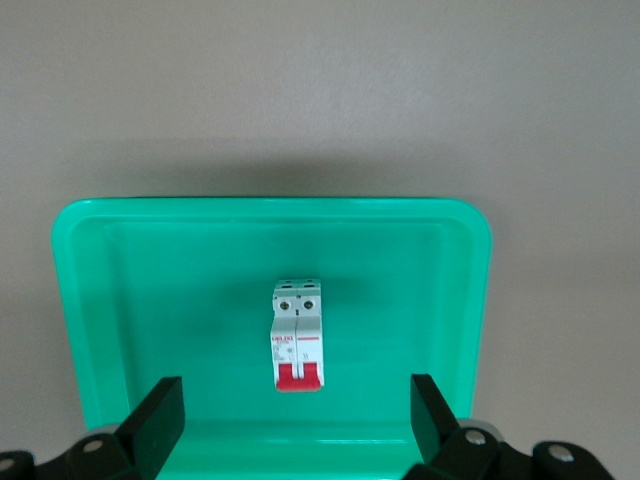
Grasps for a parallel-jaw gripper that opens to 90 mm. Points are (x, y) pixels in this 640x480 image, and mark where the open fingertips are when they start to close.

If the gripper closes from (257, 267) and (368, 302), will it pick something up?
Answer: No

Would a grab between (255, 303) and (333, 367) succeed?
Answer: Yes

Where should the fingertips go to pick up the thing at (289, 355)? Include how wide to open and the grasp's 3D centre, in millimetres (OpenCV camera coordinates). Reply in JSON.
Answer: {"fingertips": [[261, 331], [337, 329]], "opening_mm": 57, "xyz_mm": [-17, 67, 293]}

